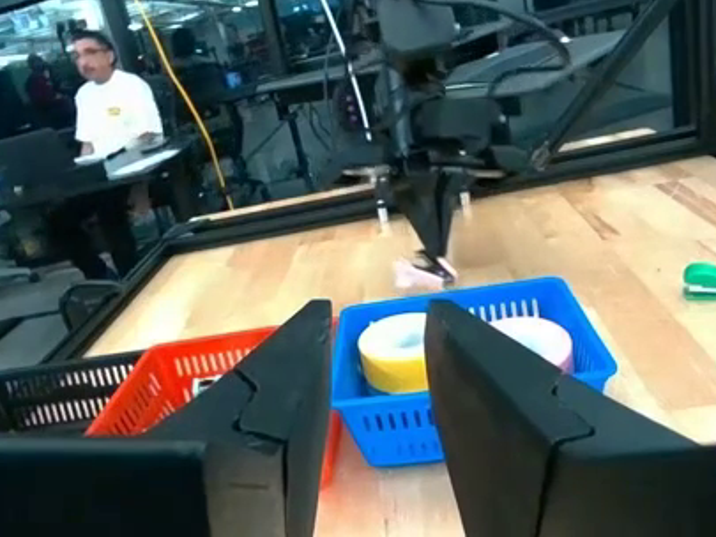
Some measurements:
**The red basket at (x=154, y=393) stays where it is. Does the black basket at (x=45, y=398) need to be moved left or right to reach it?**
right

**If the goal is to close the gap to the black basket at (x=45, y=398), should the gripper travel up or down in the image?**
down

